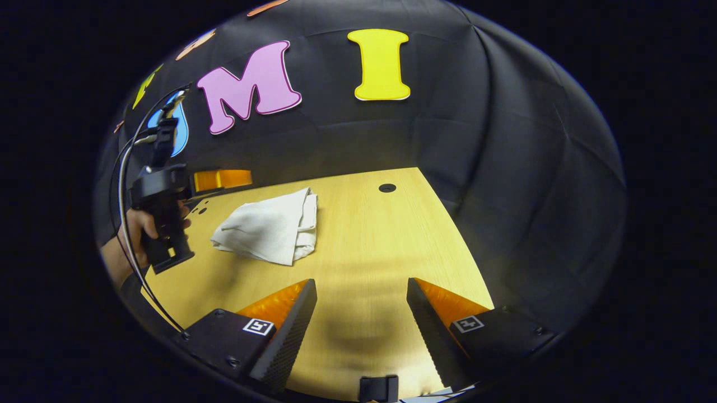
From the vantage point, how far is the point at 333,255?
0.372 m

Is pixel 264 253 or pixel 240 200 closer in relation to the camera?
pixel 264 253

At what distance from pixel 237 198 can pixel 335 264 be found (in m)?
0.620

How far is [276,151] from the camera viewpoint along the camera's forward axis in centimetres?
55.4

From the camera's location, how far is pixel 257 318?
76mm

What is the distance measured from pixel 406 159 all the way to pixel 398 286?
1.692 feet

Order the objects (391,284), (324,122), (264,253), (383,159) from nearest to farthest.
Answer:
(391,284) → (264,253) → (324,122) → (383,159)

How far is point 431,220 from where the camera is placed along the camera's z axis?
1.381 feet

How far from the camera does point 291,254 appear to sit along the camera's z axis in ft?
1.191

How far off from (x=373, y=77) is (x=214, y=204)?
893mm

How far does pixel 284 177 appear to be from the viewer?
655mm

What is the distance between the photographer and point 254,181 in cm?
64.7

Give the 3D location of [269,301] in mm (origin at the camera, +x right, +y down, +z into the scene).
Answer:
(-64, 77, 98)

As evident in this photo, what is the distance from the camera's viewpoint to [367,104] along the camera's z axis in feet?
1.497

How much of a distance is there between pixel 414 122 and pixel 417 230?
39.5 cm

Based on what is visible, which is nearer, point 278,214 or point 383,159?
point 278,214

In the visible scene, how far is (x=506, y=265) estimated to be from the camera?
504mm

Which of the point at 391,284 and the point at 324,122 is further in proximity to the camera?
the point at 324,122

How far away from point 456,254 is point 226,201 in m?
0.893

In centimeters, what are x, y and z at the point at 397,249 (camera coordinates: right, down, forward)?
(8.1, 10.5, 36.1)

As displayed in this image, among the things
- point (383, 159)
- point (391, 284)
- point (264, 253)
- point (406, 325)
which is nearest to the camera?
point (406, 325)

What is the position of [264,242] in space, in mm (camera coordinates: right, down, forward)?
(-230, 99, 384)

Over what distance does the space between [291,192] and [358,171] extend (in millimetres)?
271
